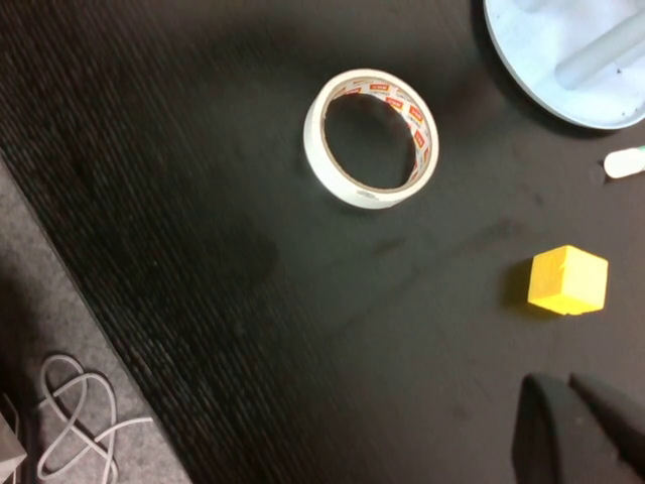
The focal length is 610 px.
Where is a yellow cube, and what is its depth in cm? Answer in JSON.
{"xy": [567, 279], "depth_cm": 41.4}
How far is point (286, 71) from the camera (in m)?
0.406
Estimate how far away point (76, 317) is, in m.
1.080
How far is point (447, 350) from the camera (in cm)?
40.7
